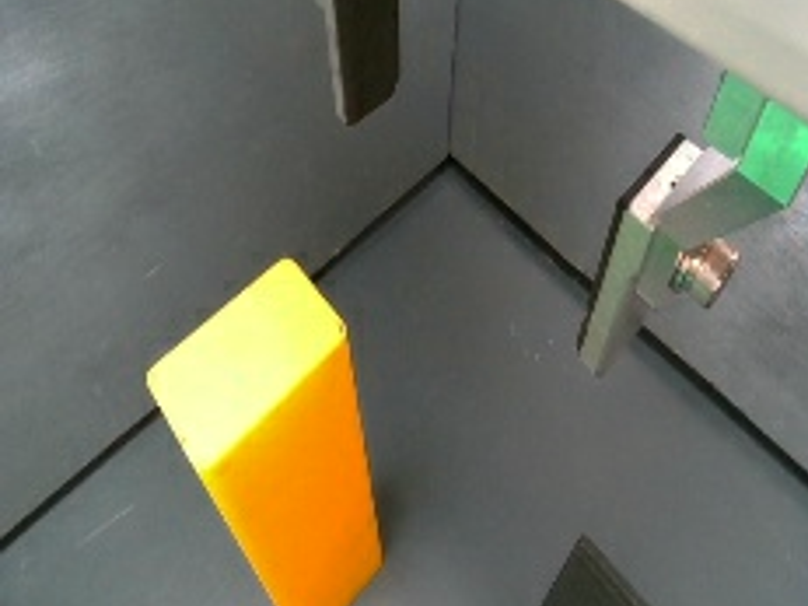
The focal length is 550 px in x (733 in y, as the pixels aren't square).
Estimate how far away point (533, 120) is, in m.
0.375
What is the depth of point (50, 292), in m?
0.283
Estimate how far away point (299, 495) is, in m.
0.180
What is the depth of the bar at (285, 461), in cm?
16.3
